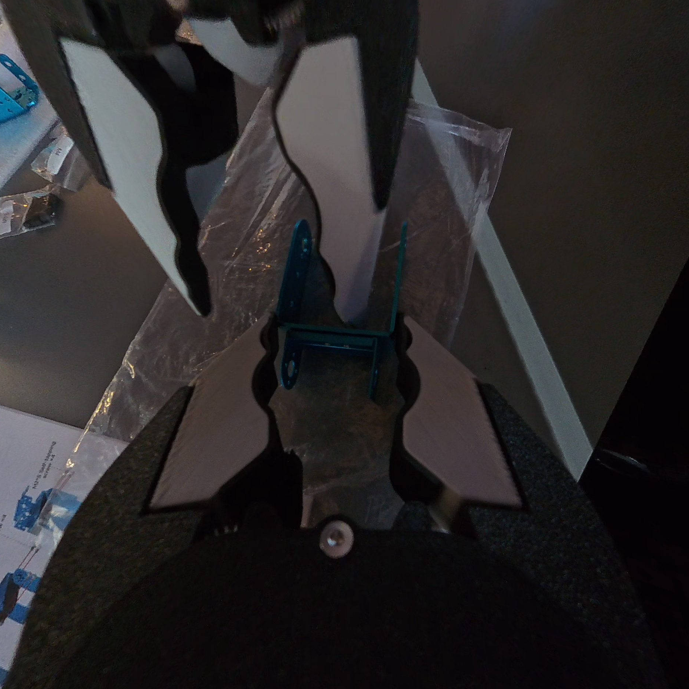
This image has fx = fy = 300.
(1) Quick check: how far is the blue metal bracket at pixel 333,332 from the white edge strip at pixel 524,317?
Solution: ~0.094 meters.
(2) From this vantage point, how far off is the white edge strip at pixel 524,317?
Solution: ~0.147 meters.
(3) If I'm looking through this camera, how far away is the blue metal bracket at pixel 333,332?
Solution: ~0.136 meters.
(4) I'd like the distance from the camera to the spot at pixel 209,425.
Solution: ~0.077 meters.
